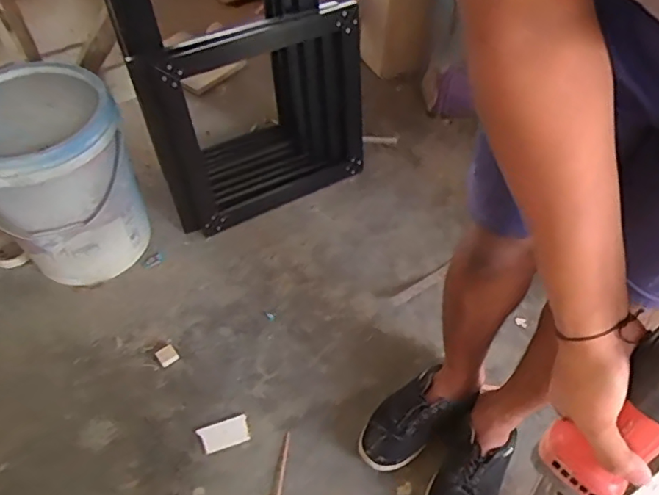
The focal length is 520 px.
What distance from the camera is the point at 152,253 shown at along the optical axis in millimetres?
1225

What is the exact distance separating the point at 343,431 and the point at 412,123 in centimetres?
97.6

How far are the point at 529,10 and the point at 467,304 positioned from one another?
49.5 centimetres

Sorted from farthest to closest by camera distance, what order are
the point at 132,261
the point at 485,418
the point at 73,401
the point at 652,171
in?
the point at 132,261, the point at 73,401, the point at 485,418, the point at 652,171

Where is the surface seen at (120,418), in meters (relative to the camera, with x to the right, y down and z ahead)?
(-0.402, 0.329, 0.979)

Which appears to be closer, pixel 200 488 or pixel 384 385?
pixel 200 488

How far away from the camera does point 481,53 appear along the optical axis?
342 mm

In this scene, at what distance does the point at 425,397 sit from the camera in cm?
91.4

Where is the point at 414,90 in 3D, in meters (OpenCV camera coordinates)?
(0.263, -0.484, 1.644)

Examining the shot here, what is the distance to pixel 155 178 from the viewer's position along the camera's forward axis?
152.9 centimetres

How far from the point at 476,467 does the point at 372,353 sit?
0.295 meters

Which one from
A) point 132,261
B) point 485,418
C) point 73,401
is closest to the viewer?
point 485,418

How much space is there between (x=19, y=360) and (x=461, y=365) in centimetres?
88.8

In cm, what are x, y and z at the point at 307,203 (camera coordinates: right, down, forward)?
(-5.7, -11.3, 134.5)

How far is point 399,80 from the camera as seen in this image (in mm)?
1646

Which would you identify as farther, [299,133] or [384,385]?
[299,133]

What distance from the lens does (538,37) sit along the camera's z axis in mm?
331

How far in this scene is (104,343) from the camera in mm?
1076

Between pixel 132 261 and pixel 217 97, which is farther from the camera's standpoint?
pixel 217 97

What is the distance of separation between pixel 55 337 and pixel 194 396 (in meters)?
0.351

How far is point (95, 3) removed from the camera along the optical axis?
2236 millimetres

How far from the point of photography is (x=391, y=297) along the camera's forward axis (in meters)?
1.133

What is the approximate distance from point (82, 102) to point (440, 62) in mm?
905
